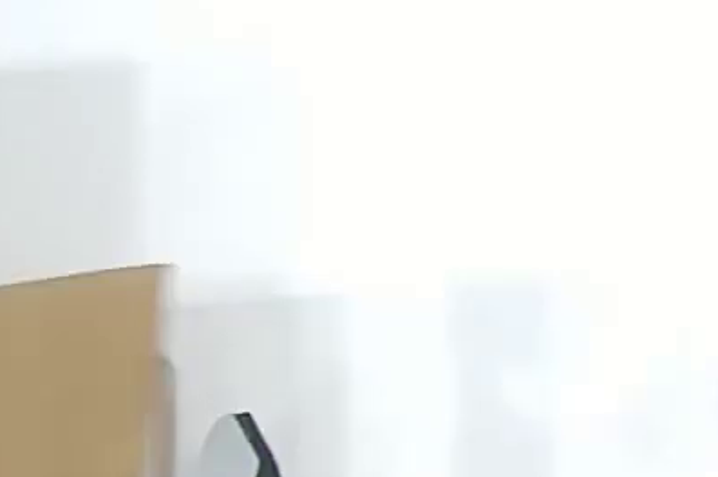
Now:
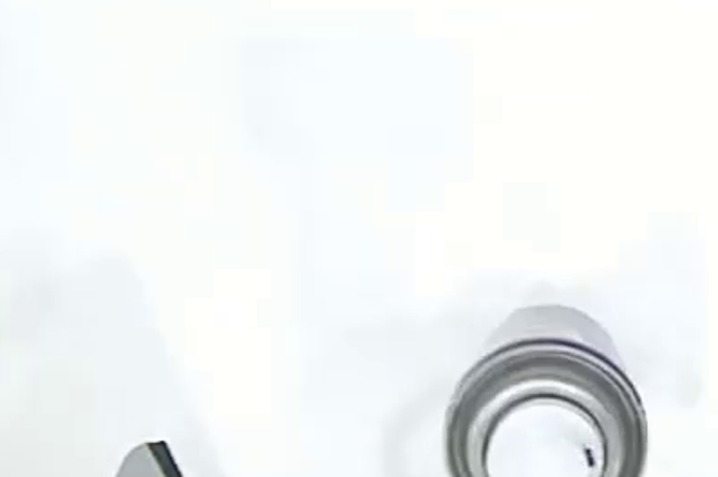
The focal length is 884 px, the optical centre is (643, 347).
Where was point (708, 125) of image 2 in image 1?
out of view
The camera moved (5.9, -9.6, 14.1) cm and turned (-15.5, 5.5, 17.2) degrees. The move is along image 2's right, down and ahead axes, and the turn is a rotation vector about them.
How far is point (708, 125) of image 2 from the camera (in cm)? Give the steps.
In image 1: out of view, so can't triangulate
Depth ≈ 27.2 cm
